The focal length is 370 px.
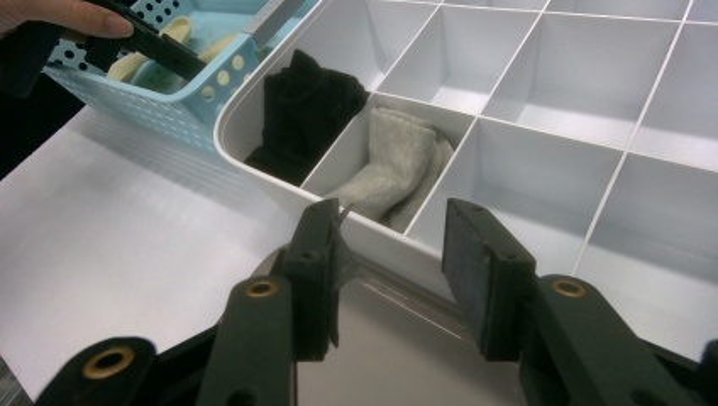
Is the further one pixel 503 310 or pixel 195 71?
pixel 195 71

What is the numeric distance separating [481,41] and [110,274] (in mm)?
304

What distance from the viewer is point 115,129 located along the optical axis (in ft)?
1.225

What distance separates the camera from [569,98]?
222mm

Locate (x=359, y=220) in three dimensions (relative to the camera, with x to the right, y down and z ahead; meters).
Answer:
(0.001, 0.007, 0.135)

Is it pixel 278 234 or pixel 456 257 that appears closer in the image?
pixel 456 257

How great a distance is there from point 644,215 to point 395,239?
0.119 meters

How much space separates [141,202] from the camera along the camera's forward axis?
0.993 ft

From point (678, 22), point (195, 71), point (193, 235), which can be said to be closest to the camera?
point (678, 22)

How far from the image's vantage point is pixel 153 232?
0.279m

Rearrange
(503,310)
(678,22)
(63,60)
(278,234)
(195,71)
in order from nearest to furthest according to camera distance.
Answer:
1. (503,310)
2. (678,22)
3. (278,234)
4. (195,71)
5. (63,60)

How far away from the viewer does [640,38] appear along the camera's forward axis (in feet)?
0.584

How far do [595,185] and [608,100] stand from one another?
7.9 cm

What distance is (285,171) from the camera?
0.650ft

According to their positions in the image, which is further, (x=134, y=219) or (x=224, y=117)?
(x=134, y=219)

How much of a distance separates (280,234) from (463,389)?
141mm

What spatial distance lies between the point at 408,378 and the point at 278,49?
18.9 centimetres

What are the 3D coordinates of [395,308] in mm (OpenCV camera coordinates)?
(19, 54, 189)

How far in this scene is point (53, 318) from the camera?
26.3 centimetres

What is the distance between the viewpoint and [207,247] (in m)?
0.255

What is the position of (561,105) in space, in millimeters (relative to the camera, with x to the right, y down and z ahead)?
(125, -60, 225)

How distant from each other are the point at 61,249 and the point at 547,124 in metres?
0.377

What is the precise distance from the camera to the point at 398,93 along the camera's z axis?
22.2 cm
